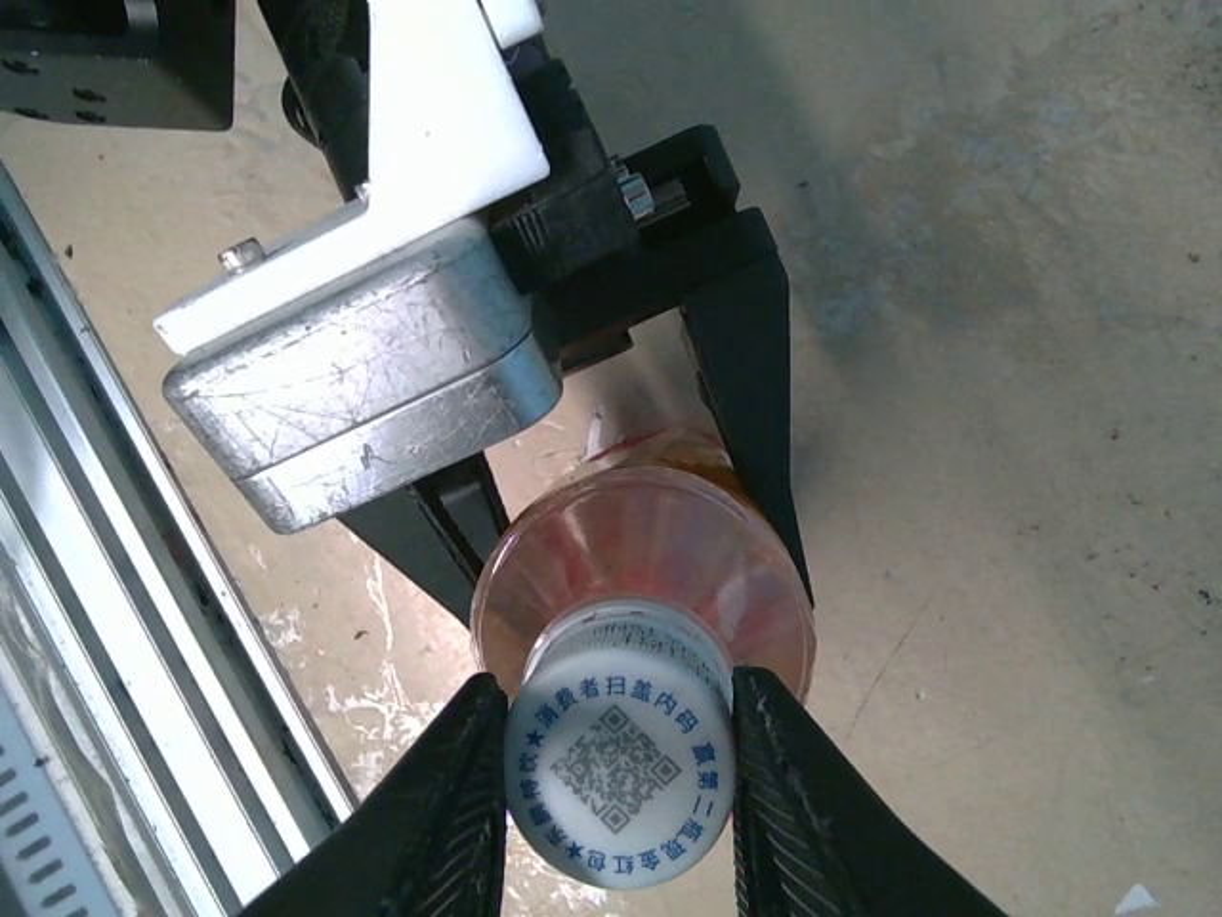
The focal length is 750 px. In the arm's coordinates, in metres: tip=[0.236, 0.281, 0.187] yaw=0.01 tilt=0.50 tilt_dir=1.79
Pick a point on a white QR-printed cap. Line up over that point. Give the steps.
White QR-printed cap: at (621, 736)
Spot straight below the gripper: (622, 709)
Error right in the image ≈ 0.001 m
Error up in the image ≈ 0.000 m
Image right, in the arm's axes = (cos(yaw), sin(yaw)) = (cos(0.01), sin(0.01)) = (1.000, 0.010)
Image up, in the arm's axes = (-sin(yaw), cos(yaw)) = (-0.010, 1.000)
Move = error right * image right + error up * image up = 0.001 * (1.000, 0.010) + 0.000 * (-0.010, 1.000) = (0.001, 0.000) m
New position = tip + move = (0.236, 0.281) + (0.001, 0.000) = (0.237, 0.281) m
Distance to move = sqrt(0.001^2 + 0.000^2) = 0.001 m
Lined up before moving (within 0.02 m)? 0.001 < 0.02, so yes
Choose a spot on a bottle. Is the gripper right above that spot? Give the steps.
Bottle: at (659, 577)
Spot straight below the gripper: (622, 709)
Error right in the image ≈ 0.002 m
Error up in the image ≈ 0.012 m
Image right, in the arm's axes = (cos(yaw), sin(yaw)) = (cos(0.01), sin(0.01)) = (1.000, 0.010)
Image up, in the arm's axes = (-sin(yaw), cos(yaw)) = (-0.010, 1.000)
Move = error right * image right + error up * image up = 0.002 * (1.000, 0.010) + 0.012 * (-0.010, 1.000) = (0.002, 0.012) m
New position = tip + move = (0.236, 0.281) + (0.002, 0.012) = (0.238, 0.293) m
Distance to move = sqrt(0.002^2 + 0.012^2) = 0.012 m
Lined up (within 0.02 m)? 0.012 < 0.02, so yes
